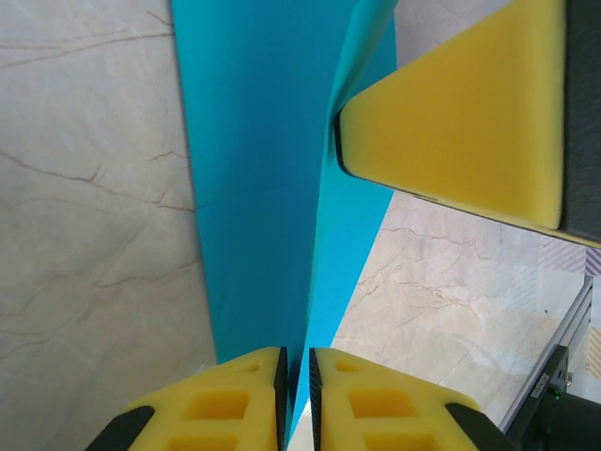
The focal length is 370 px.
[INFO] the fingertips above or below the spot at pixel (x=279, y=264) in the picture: below
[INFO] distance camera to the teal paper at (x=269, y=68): 3.6 in
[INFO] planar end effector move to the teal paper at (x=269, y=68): left 0.3 in, up 2.7 in
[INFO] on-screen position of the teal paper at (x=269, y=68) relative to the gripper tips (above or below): above
